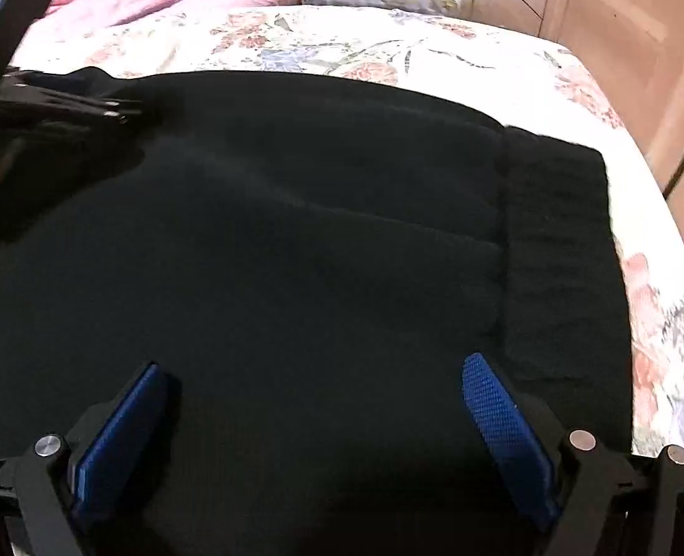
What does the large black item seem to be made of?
Soft fabric

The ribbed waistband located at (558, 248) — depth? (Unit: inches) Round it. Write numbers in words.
Five inches

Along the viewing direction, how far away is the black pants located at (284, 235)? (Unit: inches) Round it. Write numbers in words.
Six inches

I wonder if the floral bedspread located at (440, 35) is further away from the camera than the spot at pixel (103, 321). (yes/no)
Yes

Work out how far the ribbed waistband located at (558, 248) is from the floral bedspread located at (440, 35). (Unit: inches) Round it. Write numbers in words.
Twelve inches

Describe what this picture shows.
A black garment with a ribbed band is spread out on a floral-patterned cloth, with a gripper's two blue-padded fingers in the foreground.

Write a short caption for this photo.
A gripper hovers over dark clothing laid on a flowery cover.

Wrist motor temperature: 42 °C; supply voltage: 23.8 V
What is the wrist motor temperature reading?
The wrist motor temperature is 42 °C.

